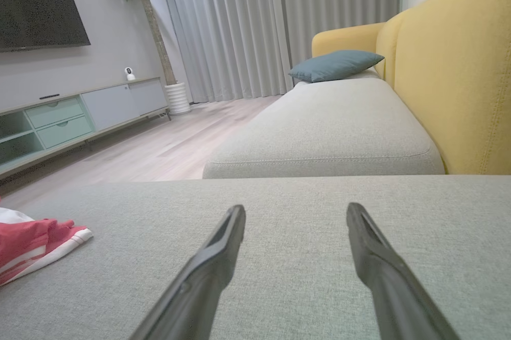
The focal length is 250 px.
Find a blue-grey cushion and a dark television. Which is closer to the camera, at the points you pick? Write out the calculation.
Blue-grey cushion: pixel (331, 67), depth: about 146.6 cm
Dark television: pixel (20, 19), depth: about 174.9 cm
Compare the depths: 146.6 < 174.9
Closer to the camera: blue-grey cushion
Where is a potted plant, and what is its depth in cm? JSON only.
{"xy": [177, 96], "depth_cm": 313.9}
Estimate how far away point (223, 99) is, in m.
3.860
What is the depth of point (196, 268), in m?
0.074
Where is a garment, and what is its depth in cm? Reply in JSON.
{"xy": [13, 243], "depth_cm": 23.9}
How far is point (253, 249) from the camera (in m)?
0.230
